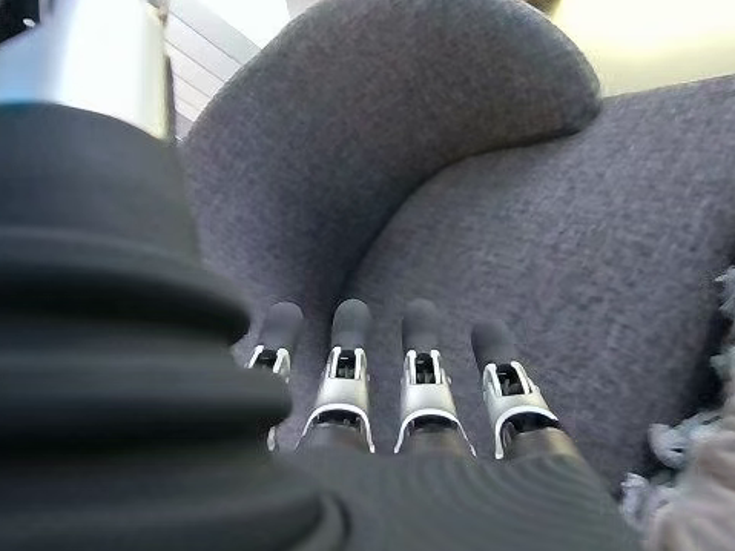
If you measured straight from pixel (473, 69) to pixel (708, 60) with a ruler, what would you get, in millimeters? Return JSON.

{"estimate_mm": 712}

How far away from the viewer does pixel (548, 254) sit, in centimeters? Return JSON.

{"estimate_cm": 52.6}

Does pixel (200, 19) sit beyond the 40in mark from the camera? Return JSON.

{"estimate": true}

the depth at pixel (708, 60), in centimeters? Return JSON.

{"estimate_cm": 99.4}

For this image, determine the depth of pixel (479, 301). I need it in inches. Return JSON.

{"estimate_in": 22.5}

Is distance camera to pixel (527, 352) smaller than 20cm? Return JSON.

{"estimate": false}

